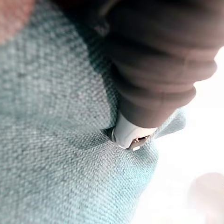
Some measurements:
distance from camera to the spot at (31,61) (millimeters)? 60
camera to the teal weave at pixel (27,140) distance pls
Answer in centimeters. 7.2
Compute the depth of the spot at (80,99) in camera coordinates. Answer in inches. 2.6
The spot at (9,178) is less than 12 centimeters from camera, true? Yes.
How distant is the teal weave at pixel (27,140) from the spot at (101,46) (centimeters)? 6.1
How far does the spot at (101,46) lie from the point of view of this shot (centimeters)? 7.0
